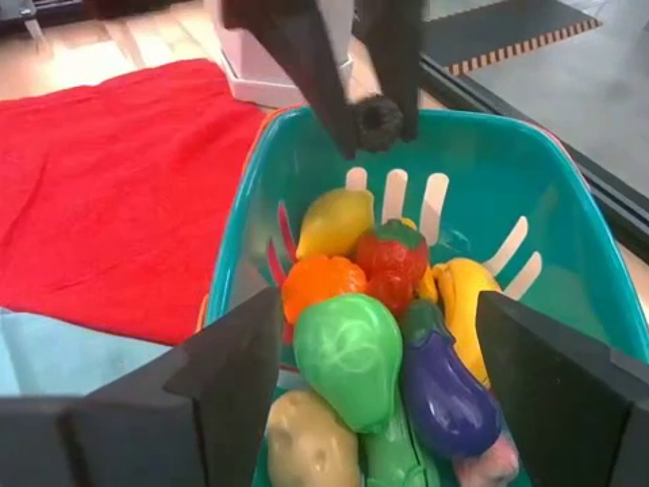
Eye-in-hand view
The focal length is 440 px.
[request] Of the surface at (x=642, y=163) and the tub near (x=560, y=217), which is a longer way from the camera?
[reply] I think the surface at (x=642, y=163).
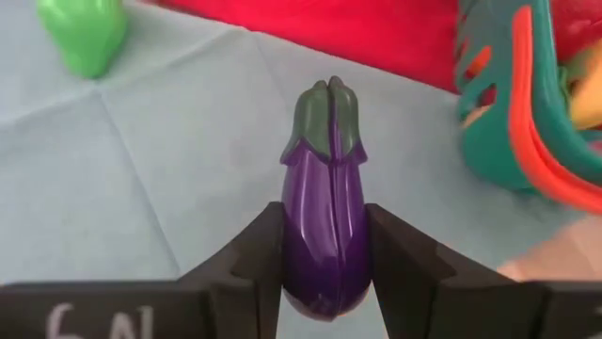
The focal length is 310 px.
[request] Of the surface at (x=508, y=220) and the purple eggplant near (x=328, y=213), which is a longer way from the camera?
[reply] I think the surface at (x=508, y=220).
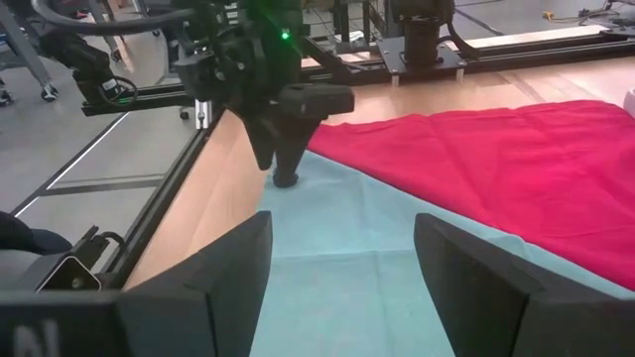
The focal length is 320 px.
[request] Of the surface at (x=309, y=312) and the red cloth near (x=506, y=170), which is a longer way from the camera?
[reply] I think the red cloth near (x=506, y=170).
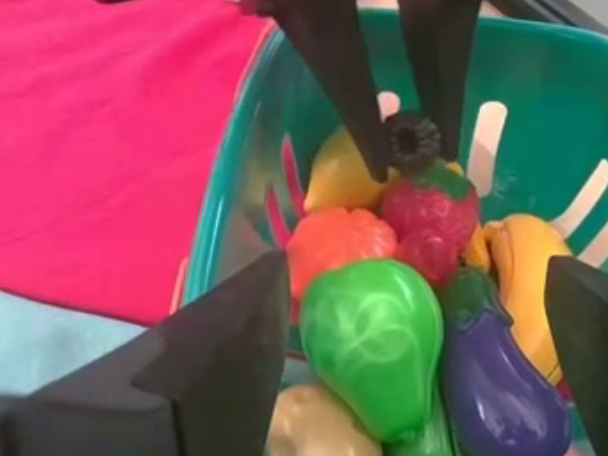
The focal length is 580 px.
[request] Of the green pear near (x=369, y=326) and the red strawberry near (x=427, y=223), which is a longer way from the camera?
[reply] I think the red strawberry.
